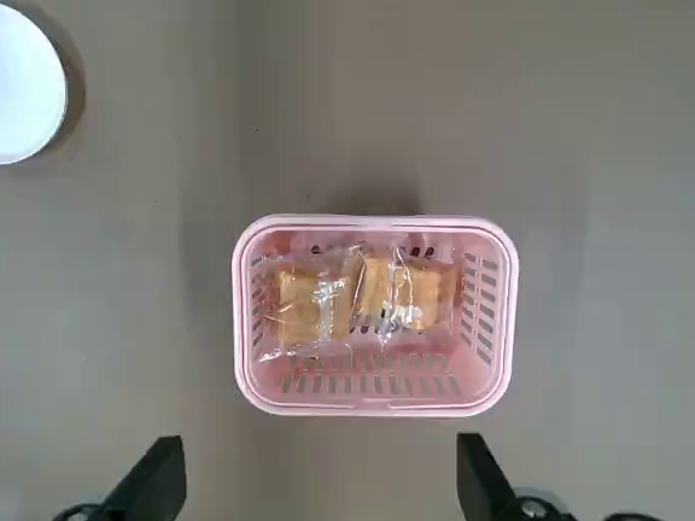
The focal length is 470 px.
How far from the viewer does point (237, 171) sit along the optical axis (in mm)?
583

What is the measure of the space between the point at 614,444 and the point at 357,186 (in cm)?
48.9

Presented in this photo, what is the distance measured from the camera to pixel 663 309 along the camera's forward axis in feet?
1.948

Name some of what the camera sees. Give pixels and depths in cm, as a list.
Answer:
- small pink basket [379,386]: 51.3 cm
- bread packs [349,300]: 48.8 cm

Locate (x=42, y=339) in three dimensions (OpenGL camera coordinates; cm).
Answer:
(-40.5, -10.5, -61.5)

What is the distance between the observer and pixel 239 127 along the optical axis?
0.576 m

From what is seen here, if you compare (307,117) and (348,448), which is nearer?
(307,117)

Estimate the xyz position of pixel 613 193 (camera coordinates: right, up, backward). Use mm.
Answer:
(330, 83, -577)

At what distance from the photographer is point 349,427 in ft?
2.044

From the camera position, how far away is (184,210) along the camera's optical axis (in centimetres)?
59.1

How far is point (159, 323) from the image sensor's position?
1.997ft

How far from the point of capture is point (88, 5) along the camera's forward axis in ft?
1.841

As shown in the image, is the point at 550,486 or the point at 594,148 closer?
the point at 594,148

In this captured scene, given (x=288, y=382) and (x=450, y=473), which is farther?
(x=450, y=473)

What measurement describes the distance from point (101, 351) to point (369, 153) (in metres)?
0.436

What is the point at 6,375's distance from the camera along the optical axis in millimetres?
622

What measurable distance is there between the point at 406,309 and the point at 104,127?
1.412 feet

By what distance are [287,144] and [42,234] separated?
33.6 centimetres
